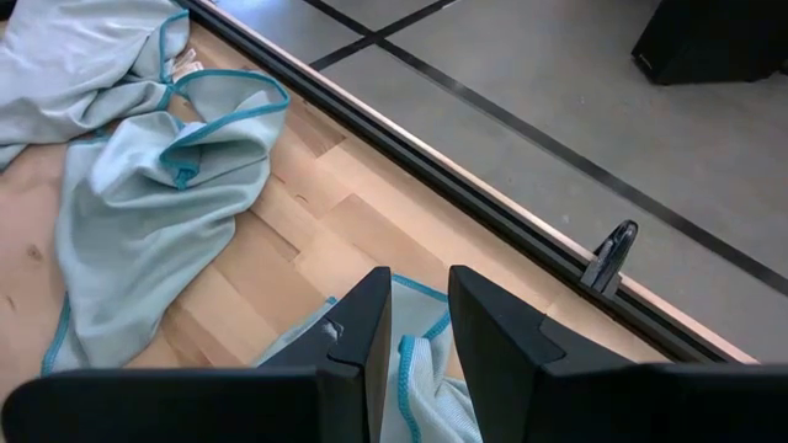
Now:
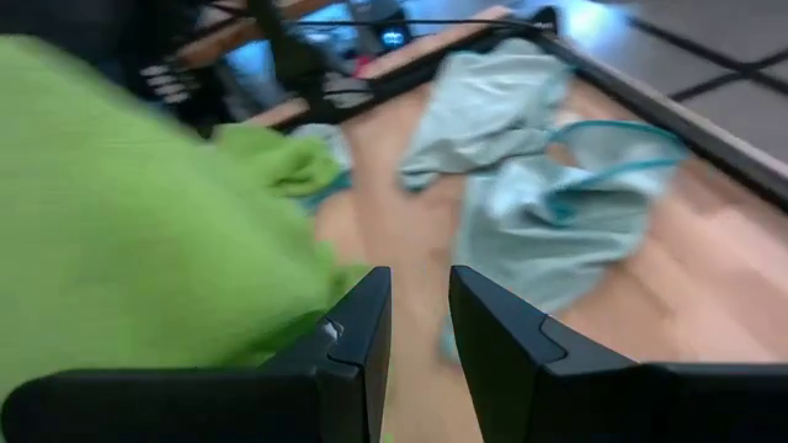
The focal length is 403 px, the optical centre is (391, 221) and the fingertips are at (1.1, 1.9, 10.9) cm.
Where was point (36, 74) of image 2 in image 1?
out of view
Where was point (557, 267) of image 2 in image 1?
[182, 233]
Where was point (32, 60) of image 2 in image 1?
out of view
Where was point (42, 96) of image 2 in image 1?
out of view
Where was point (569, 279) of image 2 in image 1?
[200, 242]
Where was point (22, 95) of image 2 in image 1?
out of view
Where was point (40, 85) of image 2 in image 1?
out of view
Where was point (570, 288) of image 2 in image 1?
[206, 250]
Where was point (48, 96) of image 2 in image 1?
out of view
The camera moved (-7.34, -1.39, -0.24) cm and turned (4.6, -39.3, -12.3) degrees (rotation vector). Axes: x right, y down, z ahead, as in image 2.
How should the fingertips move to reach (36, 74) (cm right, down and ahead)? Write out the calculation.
Same point in image 1: out of view, so can't triangulate
Estimated depth ≈ 10.9 cm
Right of the camera = (x − centre x) × depth / focal length = (36 − 391) × 10.9 / 403 = -9.6 cm
Down from the camera = (y − centre y) × depth / focal length = (74 − 221) × 10.9 / 403 = -4.0 cm
Offset = (right, down, depth) − fingertips = (-9.6, -4.0, 10.9) − (1.1, 1.9, 10.9) = (-10.7, -5.9, 0.0) cm
Between the fingers? no
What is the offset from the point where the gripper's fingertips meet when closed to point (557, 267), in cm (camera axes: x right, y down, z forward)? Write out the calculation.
Same point in image 1: (182, 233)
Lens distortion: small
Corrected for the turn = (182, 233) rotated by (-4.6, 39.3, 12.3) degrees = (472, 252)
Disparity in x = 472 − 557 = -85 px
Pixels from centre = 472 − 391 = 81 px
Depth = (focal length × move right − pixels from centre × move ahead) / disparity = (403 × (-7.34) − 81 × (-0.24)) / (-85) = (-2958.02 − (-19.44)) / (-85) = -2938.58 / (-85) = 34.6 cm
Right of the camera = (x − centre x) × depth / focal length = (557 − 391) × 34.6 / 403 = 14.3 cm
Down from the camera = (y − centre y) × depth / focal length = (267 − 221) × 34.6 / 403 = 3.9 cm
Offset = (right, down, depth) − fingertips = (14.3, 3.9, 34.6) − (1.1, 1.9, 10.9) = (13.2, 2.0, 23.7) cm
Between the fingers? no
